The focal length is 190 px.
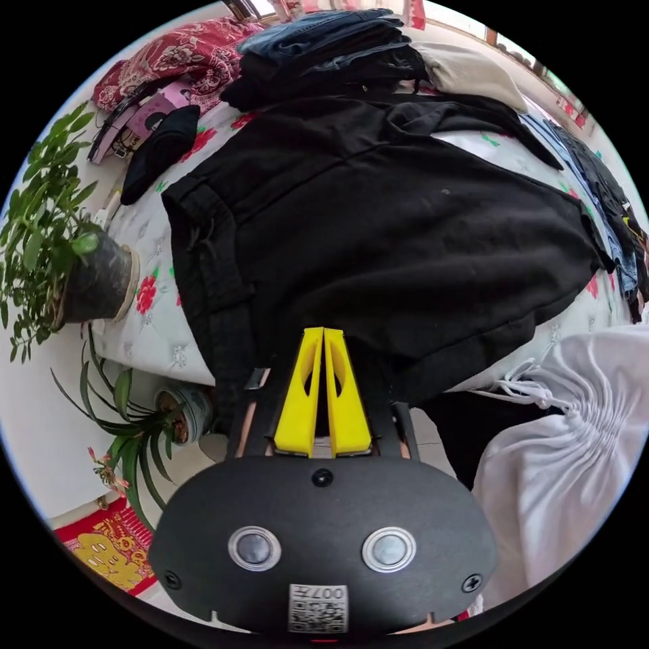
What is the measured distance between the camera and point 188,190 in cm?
18.2

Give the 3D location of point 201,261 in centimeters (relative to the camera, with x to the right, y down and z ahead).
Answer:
(-16.1, -8.6, 20.4)

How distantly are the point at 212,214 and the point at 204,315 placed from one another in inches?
5.32

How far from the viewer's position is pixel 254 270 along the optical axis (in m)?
0.199

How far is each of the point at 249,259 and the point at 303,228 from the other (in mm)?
72

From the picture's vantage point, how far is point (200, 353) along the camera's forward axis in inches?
8.69

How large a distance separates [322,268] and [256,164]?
17.9 centimetres

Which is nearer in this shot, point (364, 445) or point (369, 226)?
point (364, 445)

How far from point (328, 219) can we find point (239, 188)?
0.136m

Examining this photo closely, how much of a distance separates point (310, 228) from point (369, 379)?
171mm

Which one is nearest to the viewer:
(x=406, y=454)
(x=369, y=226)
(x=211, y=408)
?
(x=406, y=454)

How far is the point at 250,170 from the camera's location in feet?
0.611

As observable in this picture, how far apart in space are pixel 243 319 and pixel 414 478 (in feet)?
0.664

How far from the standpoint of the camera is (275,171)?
0.189m

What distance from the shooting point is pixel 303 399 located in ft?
0.250

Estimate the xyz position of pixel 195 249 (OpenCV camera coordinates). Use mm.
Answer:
(-180, -110, 210)

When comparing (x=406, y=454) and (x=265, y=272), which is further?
(x=265, y=272)

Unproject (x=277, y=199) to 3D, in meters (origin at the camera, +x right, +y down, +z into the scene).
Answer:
(-0.060, -0.156, 0.194)

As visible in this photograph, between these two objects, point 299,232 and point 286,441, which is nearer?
point 286,441

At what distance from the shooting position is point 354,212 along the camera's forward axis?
179 mm

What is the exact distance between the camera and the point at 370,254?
0.174 m

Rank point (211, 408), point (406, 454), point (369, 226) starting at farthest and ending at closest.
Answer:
point (211, 408)
point (369, 226)
point (406, 454)

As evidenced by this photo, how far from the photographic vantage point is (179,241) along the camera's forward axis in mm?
223
